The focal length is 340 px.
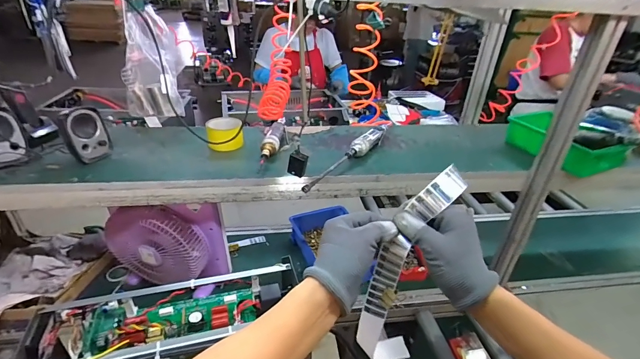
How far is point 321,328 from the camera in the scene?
32.6cm

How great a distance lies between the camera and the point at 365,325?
0.450 meters

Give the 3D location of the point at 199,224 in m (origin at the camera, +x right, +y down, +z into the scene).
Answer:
(-0.299, 0.113, 0.852)

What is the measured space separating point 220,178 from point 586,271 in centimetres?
173.6

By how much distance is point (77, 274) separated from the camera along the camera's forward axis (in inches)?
36.64

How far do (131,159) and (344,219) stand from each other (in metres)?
0.601

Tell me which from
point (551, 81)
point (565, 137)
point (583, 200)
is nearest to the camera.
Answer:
point (565, 137)

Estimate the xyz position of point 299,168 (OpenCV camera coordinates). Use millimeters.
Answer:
(-43, -23, 706)

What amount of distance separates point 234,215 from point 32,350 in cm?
79.0

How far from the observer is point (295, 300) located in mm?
318

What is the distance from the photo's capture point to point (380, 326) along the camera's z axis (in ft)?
1.427

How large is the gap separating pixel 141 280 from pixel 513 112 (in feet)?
7.307

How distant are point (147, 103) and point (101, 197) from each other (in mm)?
331

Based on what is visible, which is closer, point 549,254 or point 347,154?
point 347,154

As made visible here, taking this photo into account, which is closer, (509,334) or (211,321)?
(509,334)

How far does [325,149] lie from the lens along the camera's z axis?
34.41 inches

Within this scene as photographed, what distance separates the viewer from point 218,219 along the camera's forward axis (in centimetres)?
86.2

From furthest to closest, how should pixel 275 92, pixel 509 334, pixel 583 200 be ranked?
pixel 583 200, pixel 275 92, pixel 509 334

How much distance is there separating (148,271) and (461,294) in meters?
0.818

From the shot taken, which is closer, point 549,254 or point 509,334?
point 509,334

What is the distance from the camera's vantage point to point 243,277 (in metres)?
0.651

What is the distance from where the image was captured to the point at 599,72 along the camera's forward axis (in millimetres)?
678

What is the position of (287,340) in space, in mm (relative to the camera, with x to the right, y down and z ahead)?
(-29, 144, 305)
